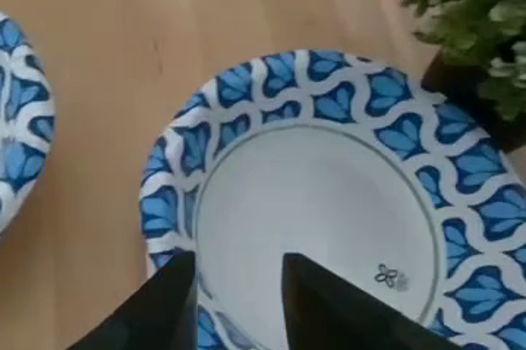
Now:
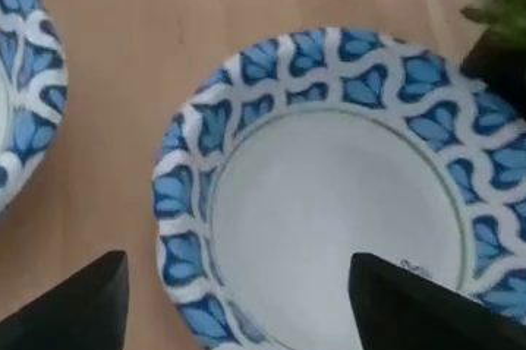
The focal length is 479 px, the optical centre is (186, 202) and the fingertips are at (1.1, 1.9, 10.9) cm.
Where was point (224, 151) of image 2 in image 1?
[206, 170]
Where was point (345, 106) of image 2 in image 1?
[317, 121]
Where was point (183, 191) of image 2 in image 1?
[169, 210]
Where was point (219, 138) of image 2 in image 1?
[200, 158]
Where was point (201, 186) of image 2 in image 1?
[186, 205]
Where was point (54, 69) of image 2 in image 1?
[41, 101]
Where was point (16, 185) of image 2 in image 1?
[10, 212]
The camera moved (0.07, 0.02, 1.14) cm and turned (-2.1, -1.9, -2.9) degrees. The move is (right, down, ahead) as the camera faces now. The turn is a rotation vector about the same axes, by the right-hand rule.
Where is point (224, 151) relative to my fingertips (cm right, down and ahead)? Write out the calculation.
Match in image 1: (206, 170)
Lens distortion: small
Corrected for the turn = (206, 170) rotated by (2.1, 1.9, 2.9) degrees = (224, 154)
Disparity in y = 154 - 151 = 3 px, too small to triangulate
Depth by eye ≈ 23.6 cm
Right of the camera = (x - centre x) × depth / focal length = (224 - 186) × 23.6 / 479 = 1.9 cm
Down from the camera = (y - centre y) × depth / focal length = (151 - 202) × 23.6 / 479 = -2.5 cm
From the fingertips = (right, down, depth) - fingertips = (1.9, -2.5, 23.6) - (1.1, 1.9, 10.9) = (0.8, -4.4, 12.7) cm
If I closed now, would that point be between the fingertips? no
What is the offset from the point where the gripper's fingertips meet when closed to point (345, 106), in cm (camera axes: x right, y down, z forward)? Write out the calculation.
Match in image 1: (317, 121)
Lens distortion: small
Corrected for the turn = (317, 121) rotated by (2.1, 1.9, 2.9) degrees = (340, 109)
Disparity in x = 340 - 345 = -5 px, too small to triangulate
Depth by eye ≈ 25.3 cm
Right of the camera = (x - centre x) × depth / focal length = (345 - 186) × 25.3 / 479 = 8.4 cm
Down from the camera = (y - centre y) × depth / focal length = (106 - 202) × 25.3 / 479 = -5.1 cm
From the fingertips = (right, down, depth) - fingertips = (8.4, -5.1, 25.3) - (1.1, 1.9, 10.9) = (7.3, -7.0, 14.4) cm
If I closed now, would that point be between the fingertips? no
